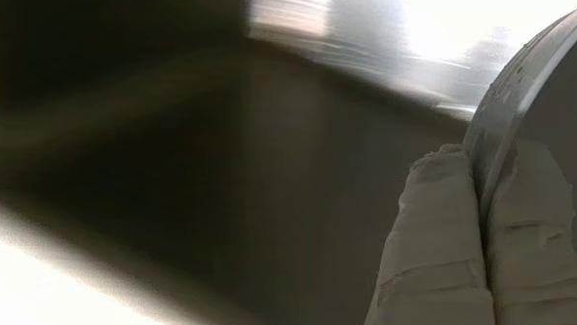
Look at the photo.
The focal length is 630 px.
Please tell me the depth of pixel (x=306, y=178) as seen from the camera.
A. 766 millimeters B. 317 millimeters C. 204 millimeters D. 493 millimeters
B
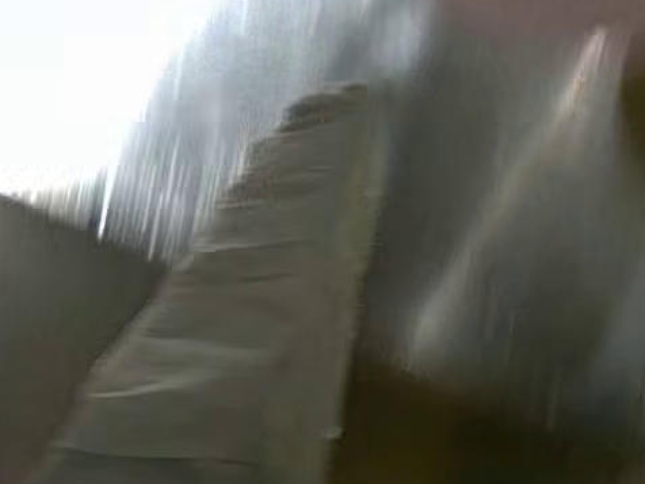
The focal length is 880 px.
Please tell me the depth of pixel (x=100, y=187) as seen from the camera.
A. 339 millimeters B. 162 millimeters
A
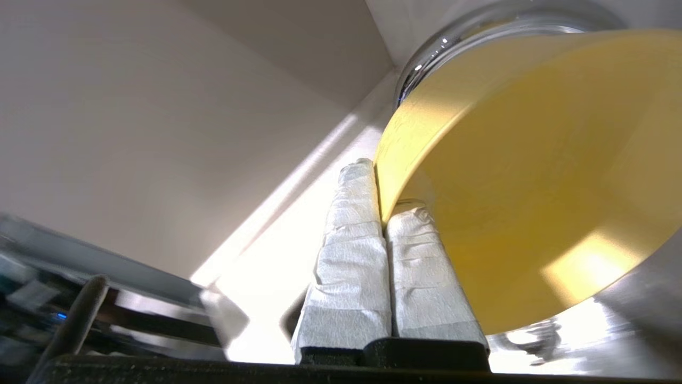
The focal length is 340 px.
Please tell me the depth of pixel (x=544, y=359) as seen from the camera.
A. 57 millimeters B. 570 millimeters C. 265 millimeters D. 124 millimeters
B
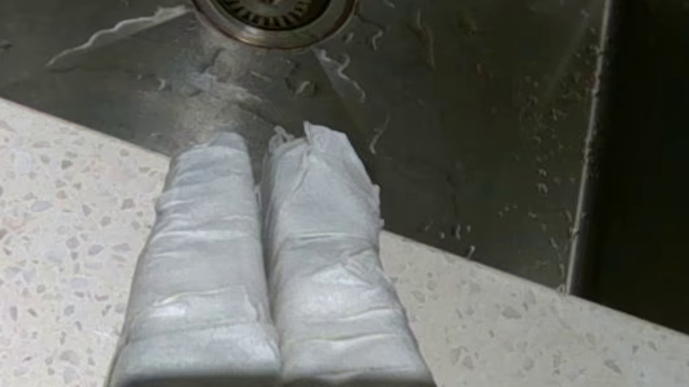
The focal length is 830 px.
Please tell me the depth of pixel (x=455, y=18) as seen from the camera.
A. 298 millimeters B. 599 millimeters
B
